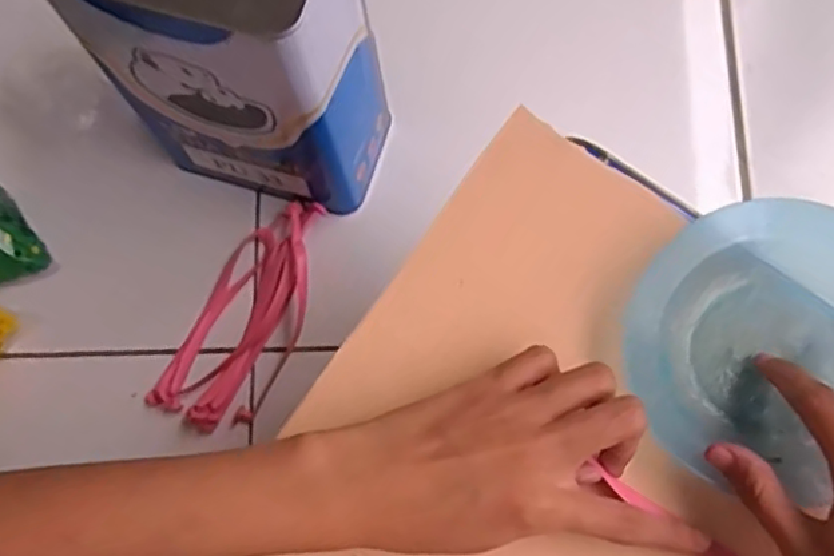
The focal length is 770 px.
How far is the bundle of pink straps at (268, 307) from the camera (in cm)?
60.8
